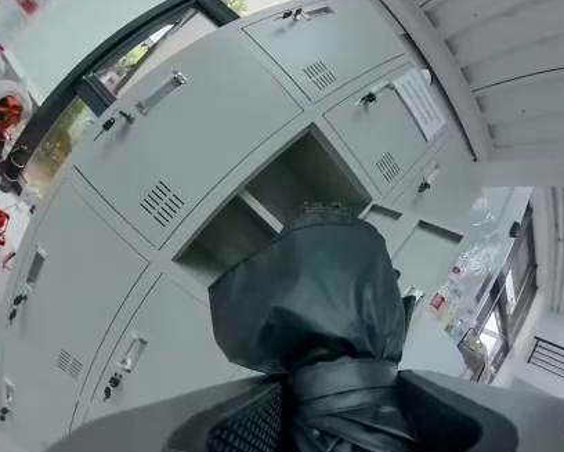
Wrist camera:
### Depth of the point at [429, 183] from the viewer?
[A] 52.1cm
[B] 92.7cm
[A]

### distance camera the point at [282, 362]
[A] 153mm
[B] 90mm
[B]

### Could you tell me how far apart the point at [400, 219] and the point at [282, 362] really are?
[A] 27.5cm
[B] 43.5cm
[B]

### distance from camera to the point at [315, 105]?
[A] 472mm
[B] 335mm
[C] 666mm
[A]

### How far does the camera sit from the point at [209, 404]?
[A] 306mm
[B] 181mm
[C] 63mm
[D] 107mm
[C]

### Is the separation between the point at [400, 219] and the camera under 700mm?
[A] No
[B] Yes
[B]

